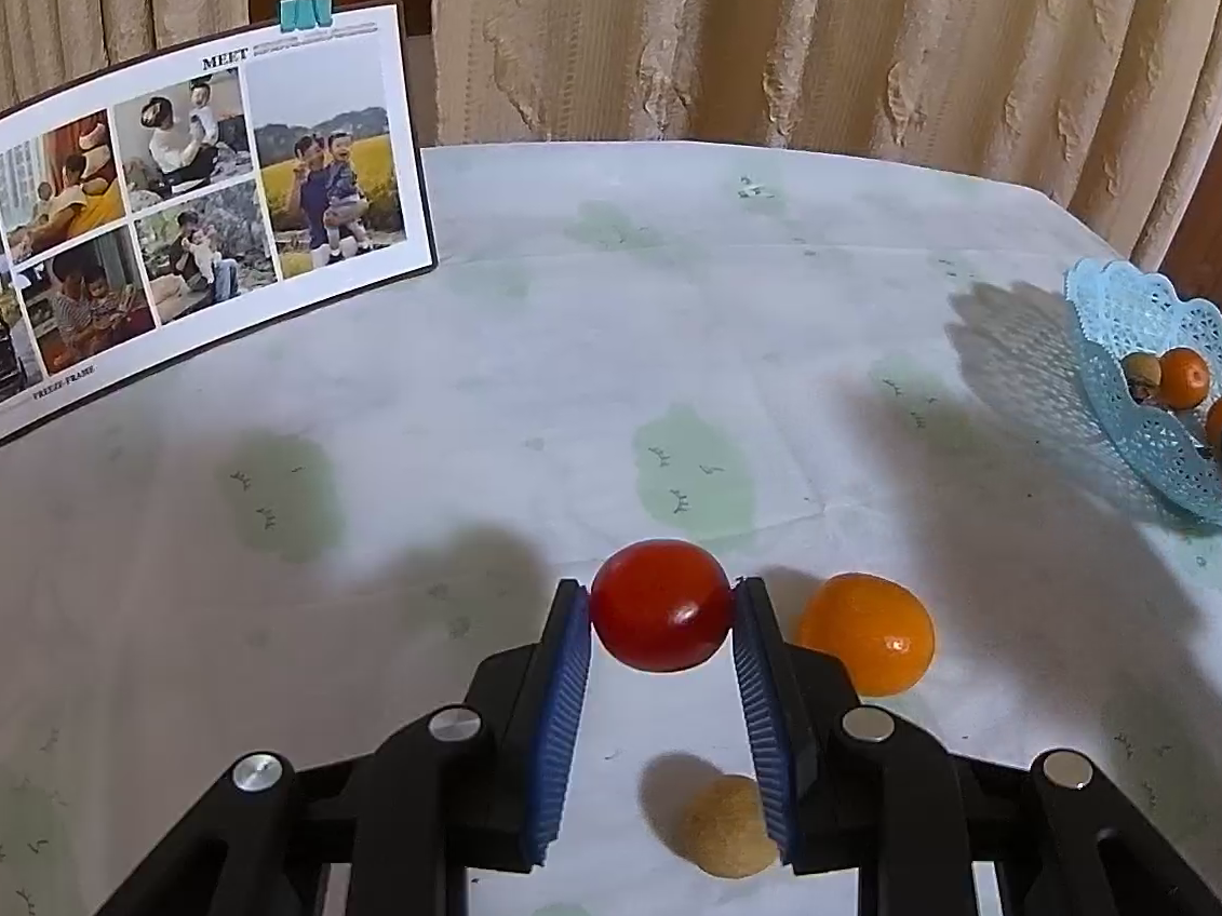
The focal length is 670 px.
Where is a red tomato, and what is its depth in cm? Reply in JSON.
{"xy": [660, 603], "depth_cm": 11.8}
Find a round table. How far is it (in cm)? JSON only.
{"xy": [561, 322], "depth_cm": 30.3}
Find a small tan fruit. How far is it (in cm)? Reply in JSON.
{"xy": [728, 824], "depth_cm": 13.7}
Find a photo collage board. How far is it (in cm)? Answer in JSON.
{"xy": [150, 214], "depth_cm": 21.9}
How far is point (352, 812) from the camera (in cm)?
6.3
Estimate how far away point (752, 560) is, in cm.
22.1
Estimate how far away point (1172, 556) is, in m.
0.24
